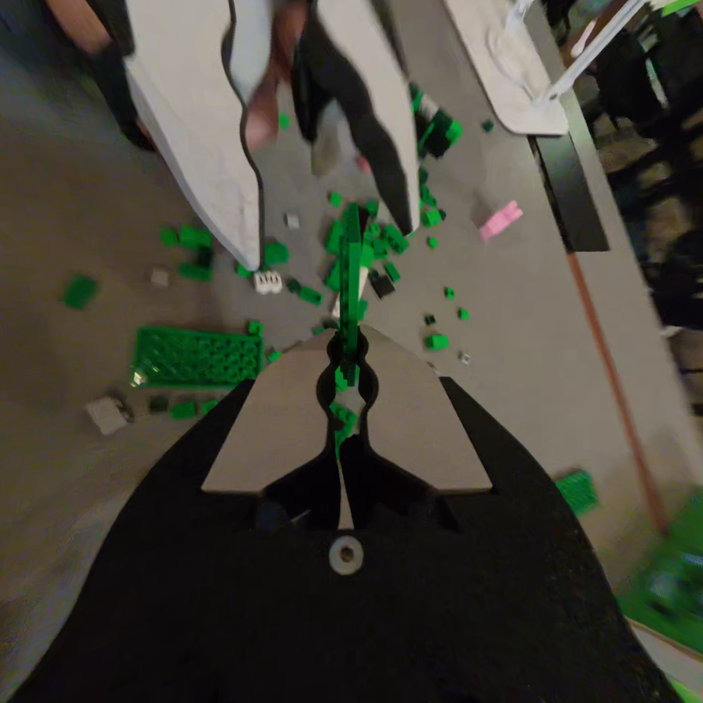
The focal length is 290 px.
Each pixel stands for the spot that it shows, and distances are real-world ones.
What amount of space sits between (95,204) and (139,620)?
0.207 metres

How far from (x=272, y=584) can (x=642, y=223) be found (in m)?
2.224

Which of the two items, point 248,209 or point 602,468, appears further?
point 602,468

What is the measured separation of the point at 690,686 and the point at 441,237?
370mm

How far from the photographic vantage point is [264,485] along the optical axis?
0.064 m

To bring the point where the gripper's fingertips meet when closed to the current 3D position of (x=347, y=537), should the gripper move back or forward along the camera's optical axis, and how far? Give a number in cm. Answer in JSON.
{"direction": "back", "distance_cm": 9.2}

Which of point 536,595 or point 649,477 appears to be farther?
point 649,477

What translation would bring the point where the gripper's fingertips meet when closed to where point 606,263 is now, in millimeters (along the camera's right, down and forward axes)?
(346, -109, 255)

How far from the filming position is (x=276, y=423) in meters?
0.079

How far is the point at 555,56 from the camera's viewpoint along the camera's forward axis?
46.9cm

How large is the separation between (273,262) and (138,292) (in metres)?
0.079

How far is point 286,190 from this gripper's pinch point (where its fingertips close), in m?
0.142

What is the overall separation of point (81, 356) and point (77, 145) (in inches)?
4.85

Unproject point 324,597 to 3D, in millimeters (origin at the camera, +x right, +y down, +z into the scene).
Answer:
(-4, 37, 45)

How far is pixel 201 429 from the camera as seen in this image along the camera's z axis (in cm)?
7.8

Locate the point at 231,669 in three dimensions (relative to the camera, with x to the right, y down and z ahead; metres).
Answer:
(-0.016, 0.042, 0.039)

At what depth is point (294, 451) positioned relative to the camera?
72mm

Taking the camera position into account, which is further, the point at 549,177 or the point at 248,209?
the point at 549,177

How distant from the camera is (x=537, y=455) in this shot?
273mm

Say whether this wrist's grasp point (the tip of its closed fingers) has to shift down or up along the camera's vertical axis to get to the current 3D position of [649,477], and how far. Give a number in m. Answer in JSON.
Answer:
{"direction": "down", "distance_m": 0.155}

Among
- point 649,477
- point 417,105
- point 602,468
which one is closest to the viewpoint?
point 417,105

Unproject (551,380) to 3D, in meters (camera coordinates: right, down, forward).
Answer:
(0.206, 0.029, 0.303)

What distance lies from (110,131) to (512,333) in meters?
0.345

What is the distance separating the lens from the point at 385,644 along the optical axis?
41 millimetres

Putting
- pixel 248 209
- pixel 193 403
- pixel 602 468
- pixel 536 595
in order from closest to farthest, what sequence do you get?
1. pixel 536 595
2. pixel 248 209
3. pixel 193 403
4. pixel 602 468

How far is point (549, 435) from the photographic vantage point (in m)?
0.284

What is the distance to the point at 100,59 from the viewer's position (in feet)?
0.270
